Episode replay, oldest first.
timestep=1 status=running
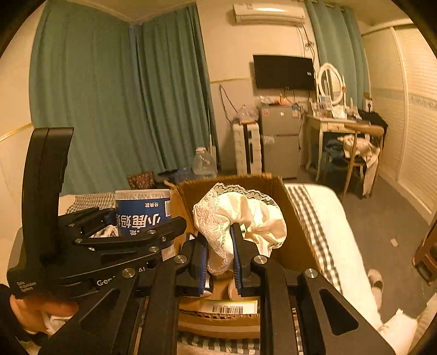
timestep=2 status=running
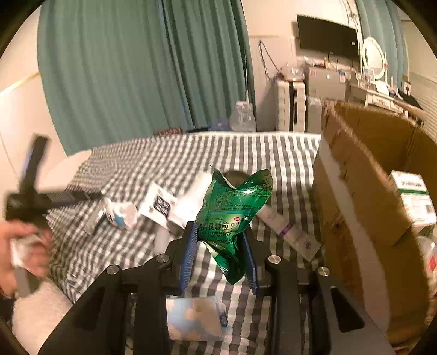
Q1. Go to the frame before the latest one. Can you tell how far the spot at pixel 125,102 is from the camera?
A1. 1559 millimetres from the camera.

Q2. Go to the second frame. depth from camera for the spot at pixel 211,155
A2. Maybe 372 millimetres.

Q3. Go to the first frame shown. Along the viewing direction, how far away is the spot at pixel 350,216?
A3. It's 1042 millimetres away.

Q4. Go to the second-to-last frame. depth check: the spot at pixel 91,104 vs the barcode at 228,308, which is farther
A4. The spot at pixel 91,104 is further.

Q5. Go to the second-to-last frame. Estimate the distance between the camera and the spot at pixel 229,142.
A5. It's roughly 2033 millimetres from the lens.

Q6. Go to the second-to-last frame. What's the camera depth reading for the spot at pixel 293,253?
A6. Depth: 231 millimetres.

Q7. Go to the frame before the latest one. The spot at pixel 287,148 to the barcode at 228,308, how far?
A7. They're about 1672 millimetres apart.

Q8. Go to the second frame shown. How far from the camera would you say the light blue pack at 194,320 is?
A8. Close to 123 millimetres.

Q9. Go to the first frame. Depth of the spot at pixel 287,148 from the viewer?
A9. It's about 1595 millimetres away.

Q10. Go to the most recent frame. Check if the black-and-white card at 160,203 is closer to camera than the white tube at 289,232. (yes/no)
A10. no

